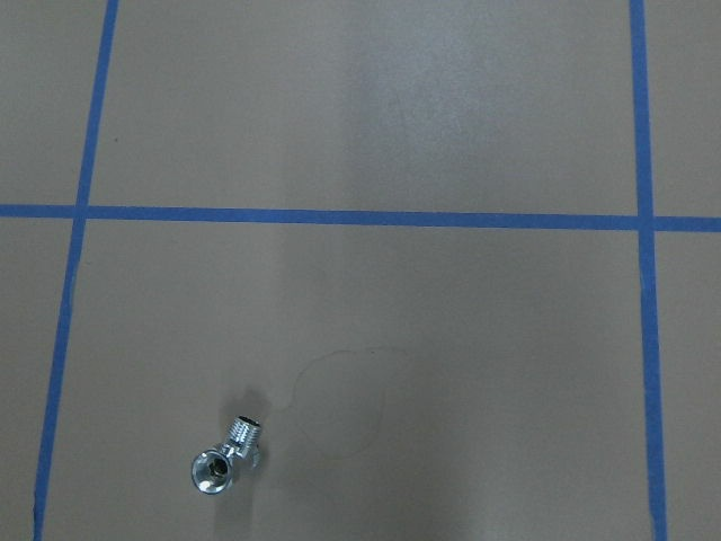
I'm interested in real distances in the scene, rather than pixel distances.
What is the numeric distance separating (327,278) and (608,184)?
0.203 metres

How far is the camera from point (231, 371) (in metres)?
0.359

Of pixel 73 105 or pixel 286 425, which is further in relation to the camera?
pixel 73 105

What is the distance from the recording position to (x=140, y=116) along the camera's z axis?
1.300 feet

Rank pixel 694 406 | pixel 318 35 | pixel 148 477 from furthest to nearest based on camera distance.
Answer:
pixel 318 35
pixel 148 477
pixel 694 406

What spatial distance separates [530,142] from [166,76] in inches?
10.90

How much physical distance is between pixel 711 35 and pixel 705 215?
130 millimetres

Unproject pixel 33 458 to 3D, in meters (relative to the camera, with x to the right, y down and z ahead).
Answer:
(-0.230, 0.133, 0.364)

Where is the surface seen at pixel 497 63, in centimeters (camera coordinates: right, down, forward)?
(9.8, -14.8, 37.4)

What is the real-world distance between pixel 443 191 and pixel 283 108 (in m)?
0.134

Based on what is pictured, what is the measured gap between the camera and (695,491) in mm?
319

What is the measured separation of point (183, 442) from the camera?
0.355 metres

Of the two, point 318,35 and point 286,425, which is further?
point 318,35

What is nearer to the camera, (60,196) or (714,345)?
(714,345)

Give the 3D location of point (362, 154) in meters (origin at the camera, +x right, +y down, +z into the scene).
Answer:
(0.001, -0.082, 0.373)

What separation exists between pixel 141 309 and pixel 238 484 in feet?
0.458

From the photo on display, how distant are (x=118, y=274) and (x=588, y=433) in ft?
1.115

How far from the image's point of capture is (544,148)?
36.1 centimetres

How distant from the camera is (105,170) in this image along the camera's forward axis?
1.286 ft

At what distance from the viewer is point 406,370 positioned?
348mm

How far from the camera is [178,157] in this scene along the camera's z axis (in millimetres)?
388

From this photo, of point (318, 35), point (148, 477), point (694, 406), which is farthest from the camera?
point (318, 35)

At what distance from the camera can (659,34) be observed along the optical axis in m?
0.365
